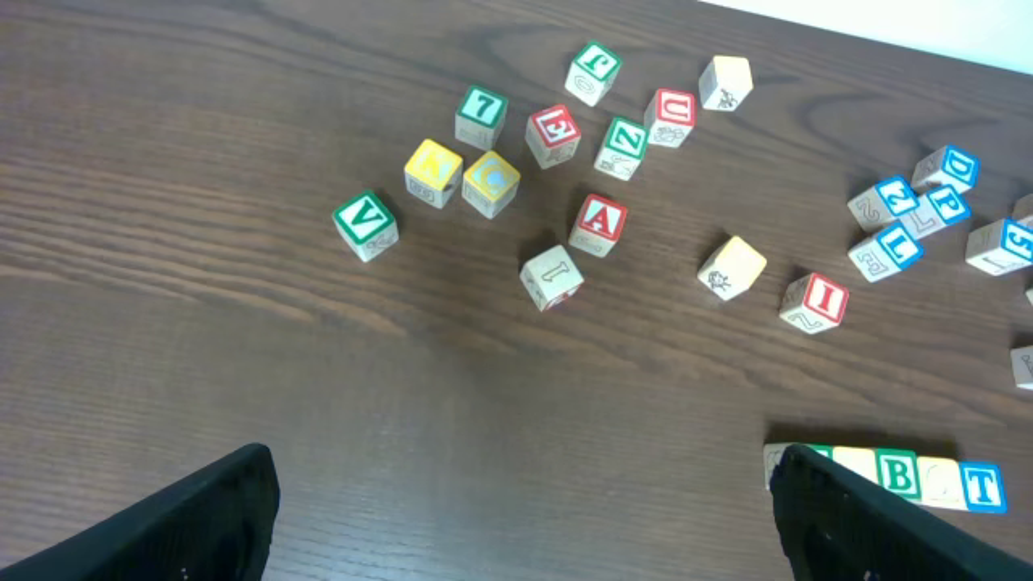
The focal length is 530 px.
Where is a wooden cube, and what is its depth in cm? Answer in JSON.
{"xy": [727, 81], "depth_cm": 41.5}
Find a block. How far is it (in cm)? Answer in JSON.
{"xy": [551, 275], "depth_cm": 34.5}
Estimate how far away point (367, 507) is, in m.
0.317
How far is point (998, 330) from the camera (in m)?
0.416
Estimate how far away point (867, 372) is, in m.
0.390
